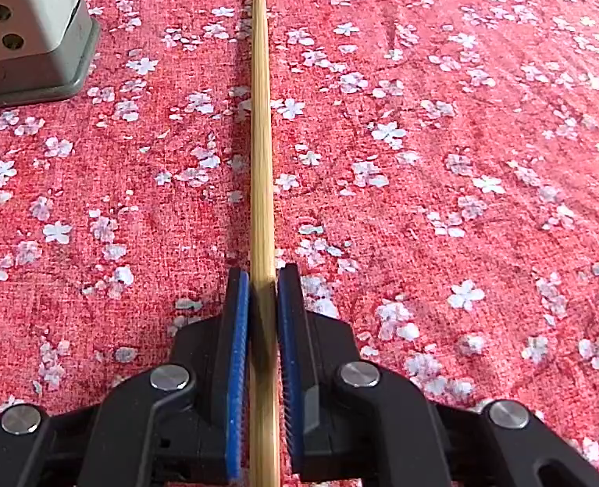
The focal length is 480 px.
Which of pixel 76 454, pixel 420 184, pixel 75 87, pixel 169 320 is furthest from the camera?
pixel 75 87

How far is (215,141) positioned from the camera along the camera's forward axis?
0.165m

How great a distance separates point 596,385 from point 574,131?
0.103m

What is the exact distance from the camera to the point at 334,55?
0.621ft

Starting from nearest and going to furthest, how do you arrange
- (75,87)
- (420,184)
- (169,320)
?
(169,320) < (420,184) < (75,87)

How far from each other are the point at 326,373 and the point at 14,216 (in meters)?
0.122

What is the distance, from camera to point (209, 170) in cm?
15.8

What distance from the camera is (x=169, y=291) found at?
0.134 m

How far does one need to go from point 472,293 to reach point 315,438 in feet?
0.253

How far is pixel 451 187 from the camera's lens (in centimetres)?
15.4

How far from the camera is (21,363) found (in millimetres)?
120

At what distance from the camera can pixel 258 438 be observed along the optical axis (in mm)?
111

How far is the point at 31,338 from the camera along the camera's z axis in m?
0.124

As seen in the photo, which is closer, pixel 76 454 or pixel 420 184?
pixel 76 454

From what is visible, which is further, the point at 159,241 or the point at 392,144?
the point at 392,144

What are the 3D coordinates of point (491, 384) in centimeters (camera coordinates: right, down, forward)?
(5.2, 3.9, 12.0)

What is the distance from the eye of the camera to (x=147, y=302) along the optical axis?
13.2 centimetres

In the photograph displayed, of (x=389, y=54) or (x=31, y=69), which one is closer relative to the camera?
(x=31, y=69)

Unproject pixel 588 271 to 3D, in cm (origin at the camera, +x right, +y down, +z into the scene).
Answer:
(9.3, 1.3, 13.6)

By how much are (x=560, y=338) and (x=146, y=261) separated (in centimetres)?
12.4

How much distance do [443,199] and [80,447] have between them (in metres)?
0.126

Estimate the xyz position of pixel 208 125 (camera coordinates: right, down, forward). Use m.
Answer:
(-0.033, -0.042, 0.168)

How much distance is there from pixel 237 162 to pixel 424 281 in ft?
0.238
